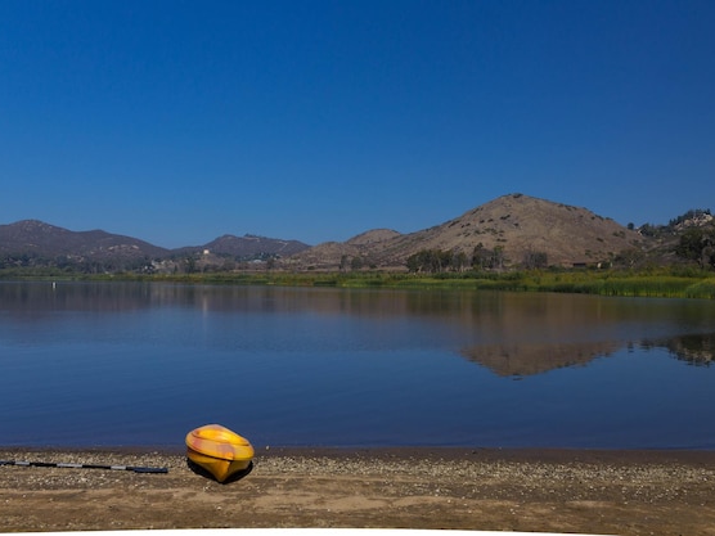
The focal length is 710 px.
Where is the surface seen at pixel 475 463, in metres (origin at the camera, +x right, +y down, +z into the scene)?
(2.29, 3.80, 13.78)

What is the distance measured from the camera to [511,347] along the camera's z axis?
35117 millimetres

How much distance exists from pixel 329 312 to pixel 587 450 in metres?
46.9

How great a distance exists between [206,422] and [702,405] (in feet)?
47.0

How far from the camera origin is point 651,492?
37.6ft

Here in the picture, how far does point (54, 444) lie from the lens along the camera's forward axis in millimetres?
15724

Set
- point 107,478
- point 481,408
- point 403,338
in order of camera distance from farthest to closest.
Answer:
point 403,338
point 481,408
point 107,478

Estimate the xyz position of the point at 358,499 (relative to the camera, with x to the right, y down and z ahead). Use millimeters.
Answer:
(11, 3484, 10712)

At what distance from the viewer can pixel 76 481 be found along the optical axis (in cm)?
1193

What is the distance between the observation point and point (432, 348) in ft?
114

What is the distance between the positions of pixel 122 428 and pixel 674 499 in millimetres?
12386

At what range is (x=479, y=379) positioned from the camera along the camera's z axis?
25316 mm

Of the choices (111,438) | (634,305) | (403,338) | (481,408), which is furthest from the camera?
(634,305)

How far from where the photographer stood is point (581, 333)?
140ft

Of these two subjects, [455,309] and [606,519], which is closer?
[606,519]

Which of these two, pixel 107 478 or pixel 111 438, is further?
pixel 111 438

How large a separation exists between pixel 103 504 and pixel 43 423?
8.62 meters

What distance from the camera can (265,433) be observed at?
16.9 metres

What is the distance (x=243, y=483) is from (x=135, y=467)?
218 cm

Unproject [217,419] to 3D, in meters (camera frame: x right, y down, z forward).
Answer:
(-3.60, 3.92, 18.44)

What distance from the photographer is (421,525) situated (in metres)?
9.46

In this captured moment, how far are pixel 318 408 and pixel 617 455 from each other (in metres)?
8.27

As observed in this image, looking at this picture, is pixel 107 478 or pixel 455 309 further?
pixel 455 309
